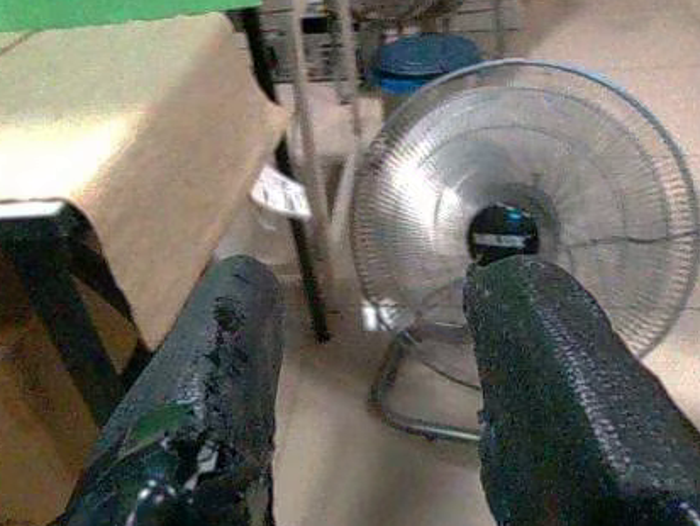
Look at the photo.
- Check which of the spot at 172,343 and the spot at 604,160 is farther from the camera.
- The spot at 604,160.
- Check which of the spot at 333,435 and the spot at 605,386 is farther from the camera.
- The spot at 333,435.
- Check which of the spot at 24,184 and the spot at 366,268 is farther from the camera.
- The spot at 366,268.
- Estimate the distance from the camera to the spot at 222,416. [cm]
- About 6.7 cm.
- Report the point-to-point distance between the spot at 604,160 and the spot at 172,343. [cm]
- About 82.1 cm.
